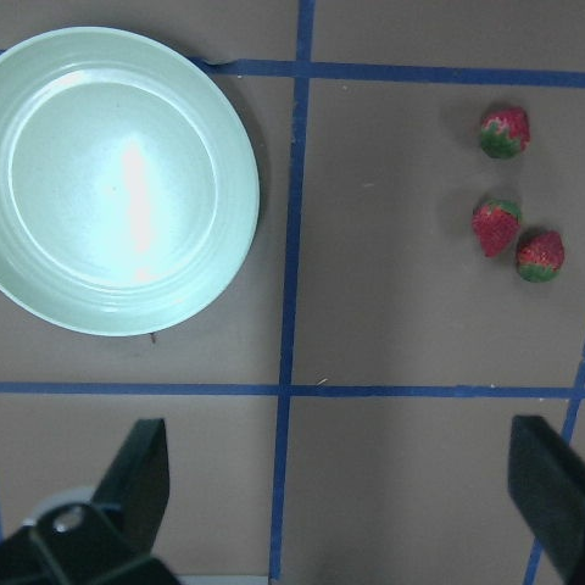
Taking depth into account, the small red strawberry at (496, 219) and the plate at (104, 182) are 10.4 inches apart.
